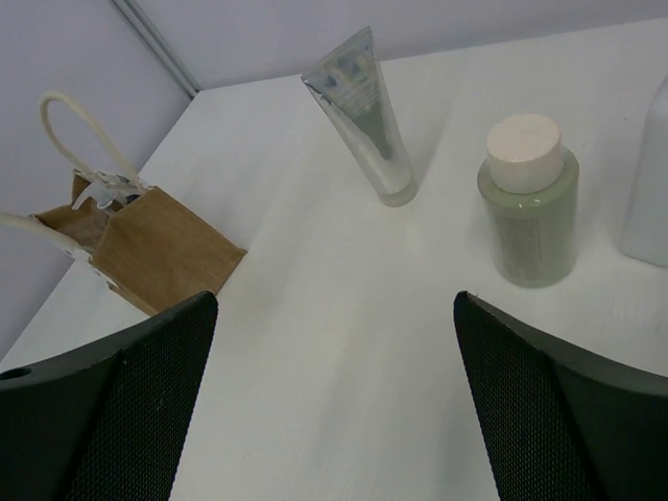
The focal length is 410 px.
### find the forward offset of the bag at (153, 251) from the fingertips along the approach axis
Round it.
Around 22 cm forward.

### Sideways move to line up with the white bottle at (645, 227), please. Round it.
23 cm to the right.

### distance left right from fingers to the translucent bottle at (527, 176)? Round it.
13 cm to the right, more or less.

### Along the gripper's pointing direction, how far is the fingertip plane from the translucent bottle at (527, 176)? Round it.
Approximately 13 cm.

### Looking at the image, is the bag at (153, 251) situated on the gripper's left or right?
Left for the bag at (153, 251).

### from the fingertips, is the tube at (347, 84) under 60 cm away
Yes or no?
Yes

